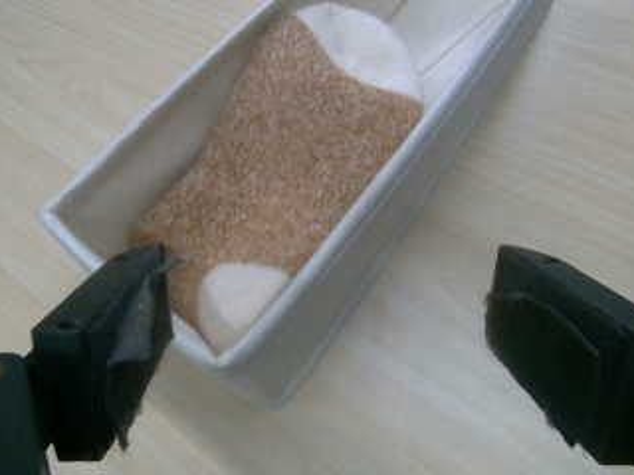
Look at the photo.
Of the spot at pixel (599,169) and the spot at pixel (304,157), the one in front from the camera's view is the spot at pixel (304,157).
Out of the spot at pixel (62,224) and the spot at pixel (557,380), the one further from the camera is the spot at pixel (62,224).
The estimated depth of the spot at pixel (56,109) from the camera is 32.7 centimetres.
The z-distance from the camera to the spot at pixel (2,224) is 28.1 centimetres.
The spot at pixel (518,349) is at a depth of 9.0 centimetres.
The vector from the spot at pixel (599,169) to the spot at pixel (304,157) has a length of 20.0 centimetres.
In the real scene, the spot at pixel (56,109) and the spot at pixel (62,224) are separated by 22.2 centimetres, point to point.
